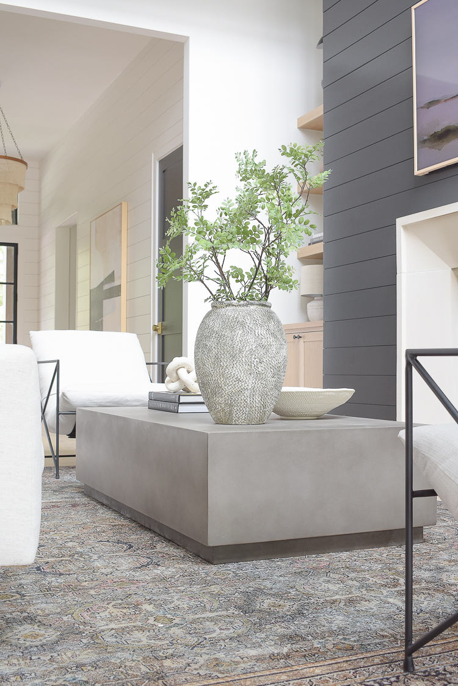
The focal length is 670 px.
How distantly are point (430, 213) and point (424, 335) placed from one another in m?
0.63

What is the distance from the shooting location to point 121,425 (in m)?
2.36

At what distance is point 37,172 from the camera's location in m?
10.6

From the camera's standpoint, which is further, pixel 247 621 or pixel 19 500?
pixel 247 621

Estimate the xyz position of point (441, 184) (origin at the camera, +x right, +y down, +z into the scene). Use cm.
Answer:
(107, -80, 335)

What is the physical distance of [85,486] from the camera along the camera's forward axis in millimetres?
2967

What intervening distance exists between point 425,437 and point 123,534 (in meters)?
1.26

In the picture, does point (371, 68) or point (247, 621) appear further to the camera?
point (371, 68)

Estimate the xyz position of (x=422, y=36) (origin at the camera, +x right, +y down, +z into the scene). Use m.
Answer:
(1.00, -1.59, 3.45)

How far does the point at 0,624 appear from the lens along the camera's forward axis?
4.41ft

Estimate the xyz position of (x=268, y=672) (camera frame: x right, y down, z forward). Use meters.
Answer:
(0.07, 0.55, 1.12)

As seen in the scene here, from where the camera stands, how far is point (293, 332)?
485 centimetres

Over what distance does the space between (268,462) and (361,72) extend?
122 inches

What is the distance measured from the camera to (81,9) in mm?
4516

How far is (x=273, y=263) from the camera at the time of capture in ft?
7.80

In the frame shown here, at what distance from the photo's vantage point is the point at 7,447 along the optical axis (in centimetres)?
115

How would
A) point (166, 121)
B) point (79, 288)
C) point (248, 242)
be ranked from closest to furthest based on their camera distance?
1. point (248, 242)
2. point (166, 121)
3. point (79, 288)

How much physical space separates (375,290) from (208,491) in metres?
2.43

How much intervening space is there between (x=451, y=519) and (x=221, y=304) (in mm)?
1144

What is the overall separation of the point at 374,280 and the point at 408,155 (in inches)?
28.2

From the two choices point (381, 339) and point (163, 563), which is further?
point (381, 339)

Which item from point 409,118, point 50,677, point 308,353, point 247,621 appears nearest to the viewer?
point 50,677

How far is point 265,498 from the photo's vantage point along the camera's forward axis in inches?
69.9
